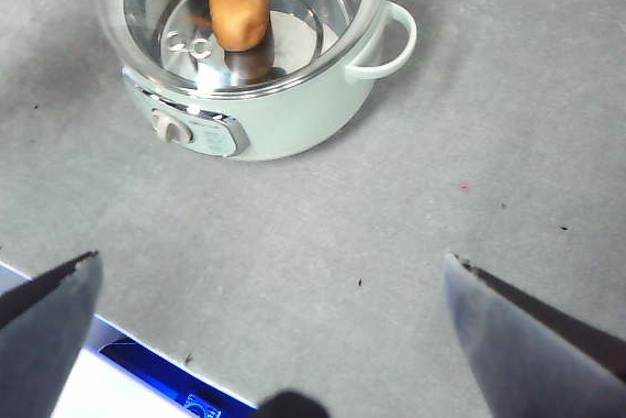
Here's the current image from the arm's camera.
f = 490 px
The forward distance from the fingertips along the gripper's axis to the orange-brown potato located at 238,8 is 0.33 m.
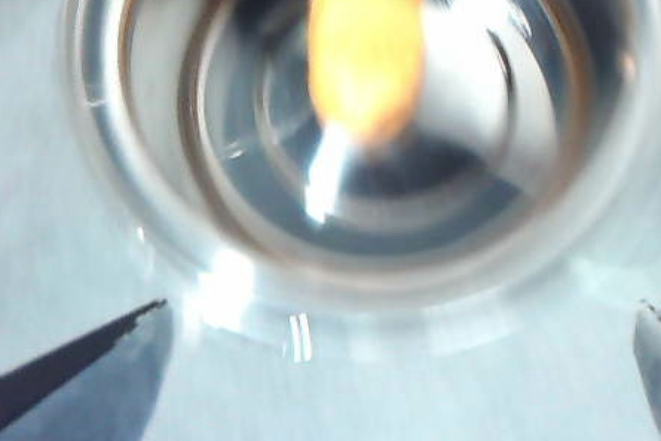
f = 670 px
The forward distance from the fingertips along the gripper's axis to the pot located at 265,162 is 0.21 m.
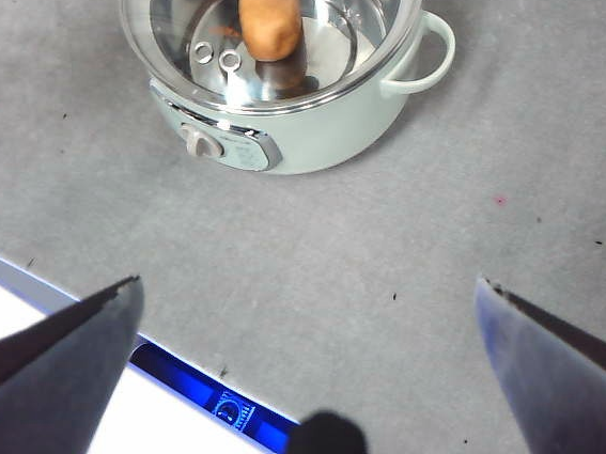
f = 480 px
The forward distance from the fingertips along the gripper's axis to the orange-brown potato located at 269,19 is 0.31 m.
